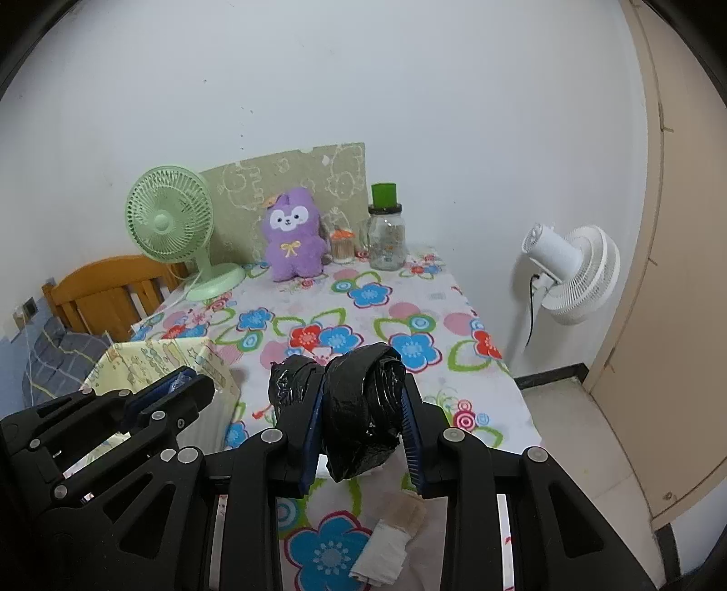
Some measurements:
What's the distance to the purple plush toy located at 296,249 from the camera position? approximately 59.0 centimetres
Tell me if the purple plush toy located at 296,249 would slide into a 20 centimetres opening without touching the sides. yes
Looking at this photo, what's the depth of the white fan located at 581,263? approximately 53.9 centimetres
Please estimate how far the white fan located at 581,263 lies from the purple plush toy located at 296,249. approximately 70.2 centimetres
